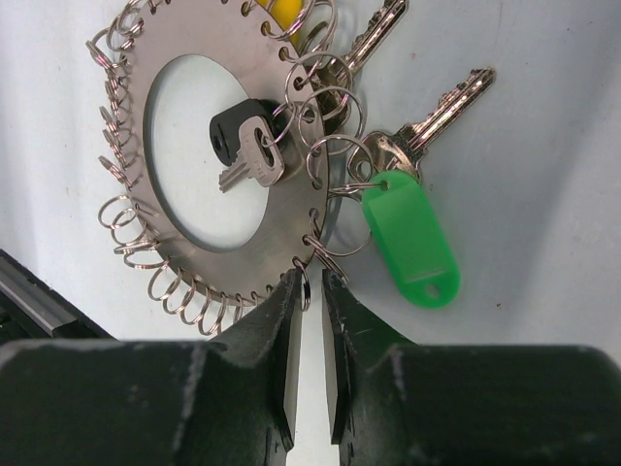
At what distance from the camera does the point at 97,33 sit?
0.201m

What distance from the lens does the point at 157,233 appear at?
20.8 centimetres

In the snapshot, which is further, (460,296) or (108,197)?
(108,197)

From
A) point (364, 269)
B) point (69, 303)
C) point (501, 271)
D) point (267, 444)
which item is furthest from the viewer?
point (69, 303)

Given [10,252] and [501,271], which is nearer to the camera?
[501,271]

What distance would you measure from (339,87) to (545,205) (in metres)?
0.072

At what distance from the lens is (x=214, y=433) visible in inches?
1.64

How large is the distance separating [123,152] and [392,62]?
156 mm

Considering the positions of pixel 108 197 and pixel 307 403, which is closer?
pixel 307 403

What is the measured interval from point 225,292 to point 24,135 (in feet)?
0.732

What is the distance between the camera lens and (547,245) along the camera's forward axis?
0.111 meters

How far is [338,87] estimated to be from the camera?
0.400 ft

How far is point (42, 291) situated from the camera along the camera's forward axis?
327 mm

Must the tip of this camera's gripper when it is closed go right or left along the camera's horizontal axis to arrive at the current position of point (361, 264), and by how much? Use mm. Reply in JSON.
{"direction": "right", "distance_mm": 19}

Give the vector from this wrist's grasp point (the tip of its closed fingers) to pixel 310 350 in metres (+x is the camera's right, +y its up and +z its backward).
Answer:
(-0.001, -0.035, -0.019)

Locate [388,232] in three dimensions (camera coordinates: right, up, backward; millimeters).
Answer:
(25, 1, -129)

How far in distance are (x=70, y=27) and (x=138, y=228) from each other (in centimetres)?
12.3

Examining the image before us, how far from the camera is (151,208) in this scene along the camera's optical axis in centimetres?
20.6

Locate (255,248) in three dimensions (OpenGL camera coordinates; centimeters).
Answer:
(-2.5, -0.5, -16.3)

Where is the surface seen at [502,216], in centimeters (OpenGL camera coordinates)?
(5.8, 0.6, -11.6)

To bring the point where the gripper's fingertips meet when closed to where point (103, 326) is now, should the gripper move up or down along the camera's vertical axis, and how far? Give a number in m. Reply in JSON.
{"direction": "down", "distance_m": 0.050}

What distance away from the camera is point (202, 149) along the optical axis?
18.0cm

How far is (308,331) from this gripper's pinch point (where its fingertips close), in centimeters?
3.1

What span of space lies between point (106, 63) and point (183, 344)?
214 millimetres

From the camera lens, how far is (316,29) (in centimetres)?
12.9

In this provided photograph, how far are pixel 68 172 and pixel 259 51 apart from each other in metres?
0.193

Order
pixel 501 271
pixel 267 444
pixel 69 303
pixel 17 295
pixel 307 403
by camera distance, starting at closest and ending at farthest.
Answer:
pixel 267 444 → pixel 501 271 → pixel 307 403 → pixel 69 303 → pixel 17 295
